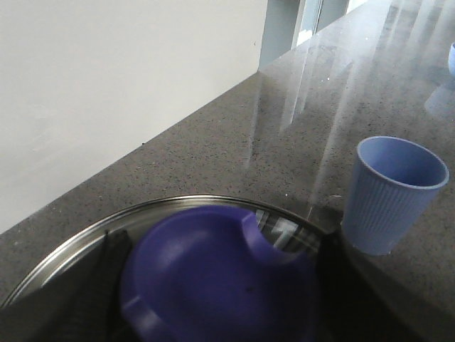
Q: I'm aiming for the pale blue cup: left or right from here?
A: Should be right.
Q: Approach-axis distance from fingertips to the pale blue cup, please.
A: Close to 19.1 cm.
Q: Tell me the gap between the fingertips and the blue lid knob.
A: Distance is 0.7 cm.
